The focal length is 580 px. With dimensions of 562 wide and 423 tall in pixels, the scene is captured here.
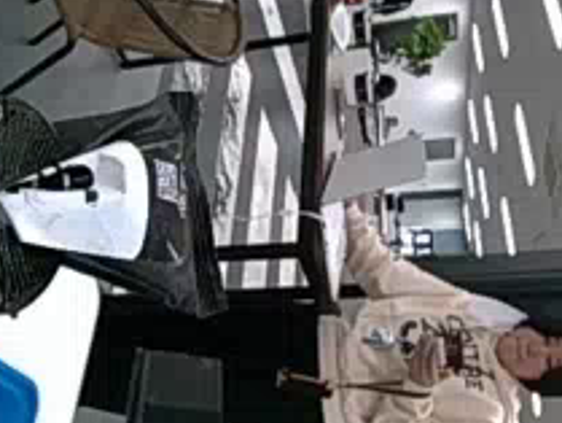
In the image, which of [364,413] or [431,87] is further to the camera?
[431,87]

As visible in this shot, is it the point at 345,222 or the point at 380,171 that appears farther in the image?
the point at 345,222

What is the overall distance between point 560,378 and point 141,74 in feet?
6.809

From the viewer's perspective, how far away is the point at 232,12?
163.7 cm

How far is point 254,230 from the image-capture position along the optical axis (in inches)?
170.05

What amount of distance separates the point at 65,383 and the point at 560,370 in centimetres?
126.5

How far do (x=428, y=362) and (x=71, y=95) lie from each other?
4.990 ft

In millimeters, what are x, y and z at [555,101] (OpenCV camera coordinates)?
(2845, -1152, 6175)

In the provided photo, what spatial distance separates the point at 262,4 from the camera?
5.207 meters

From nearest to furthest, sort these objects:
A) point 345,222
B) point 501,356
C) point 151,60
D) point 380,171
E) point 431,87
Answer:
point 380,171 → point 501,356 → point 345,222 → point 151,60 → point 431,87

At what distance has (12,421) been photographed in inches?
19.13

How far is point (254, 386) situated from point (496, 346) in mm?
659

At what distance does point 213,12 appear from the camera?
5.312 ft

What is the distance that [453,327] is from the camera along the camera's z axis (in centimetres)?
157.6

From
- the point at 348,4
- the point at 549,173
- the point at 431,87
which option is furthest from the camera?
the point at 431,87

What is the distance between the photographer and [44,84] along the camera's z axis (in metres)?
1.928

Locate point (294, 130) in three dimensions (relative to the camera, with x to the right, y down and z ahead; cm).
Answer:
(13.4, -85.9, 619.5)

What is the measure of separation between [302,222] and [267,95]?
3.915m

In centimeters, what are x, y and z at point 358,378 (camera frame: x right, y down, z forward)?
(20.4, 44.1, 155.6)

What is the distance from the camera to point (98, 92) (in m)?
2.272

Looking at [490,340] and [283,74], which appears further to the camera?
[283,74]

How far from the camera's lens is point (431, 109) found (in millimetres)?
10412

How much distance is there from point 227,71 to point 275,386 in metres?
2.810
